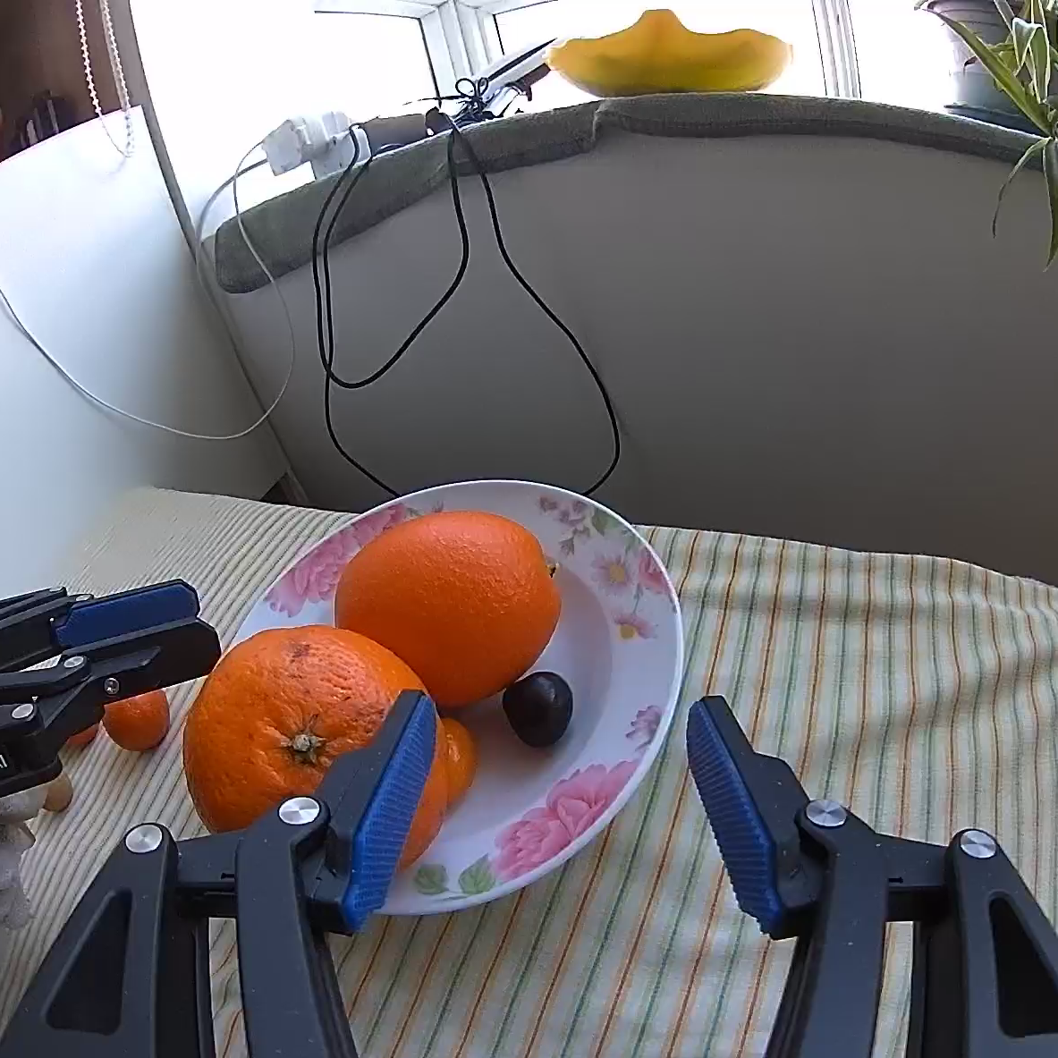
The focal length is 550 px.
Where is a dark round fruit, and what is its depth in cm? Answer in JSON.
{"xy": [537, 709], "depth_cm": 16.8}
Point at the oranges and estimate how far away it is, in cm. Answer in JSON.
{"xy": [285, 716], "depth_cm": 11.1}
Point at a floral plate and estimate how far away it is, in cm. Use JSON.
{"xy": [643, 645], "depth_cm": 17.4}
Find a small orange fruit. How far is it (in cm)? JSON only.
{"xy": [461, 757], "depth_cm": 15.0}
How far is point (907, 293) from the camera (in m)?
0.27
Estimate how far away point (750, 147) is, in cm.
24.8
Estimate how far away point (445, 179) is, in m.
0.32
